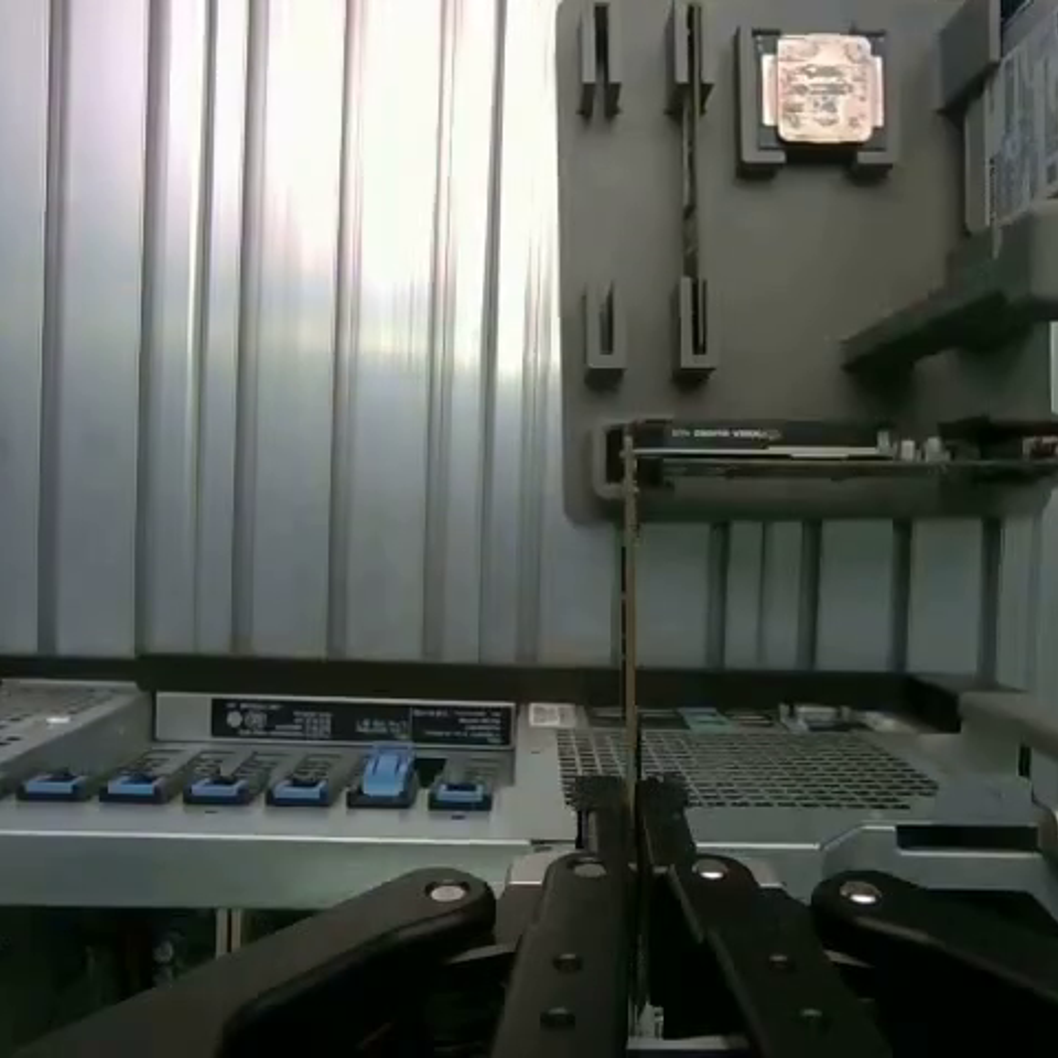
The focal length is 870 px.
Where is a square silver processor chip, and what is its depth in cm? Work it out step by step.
Pixel: (827, 71)
Endpoints: (776, 88), (880, 88)
Size in the image = 880 - 776 = 104 px
True size ≈ 4.2 cm
Depth = focal length × true size / size in the image = 870 × 4.2 / 104 = 35.1 cm
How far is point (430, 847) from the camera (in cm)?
19.7
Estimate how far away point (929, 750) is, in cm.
29.4
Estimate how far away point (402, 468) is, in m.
0.356
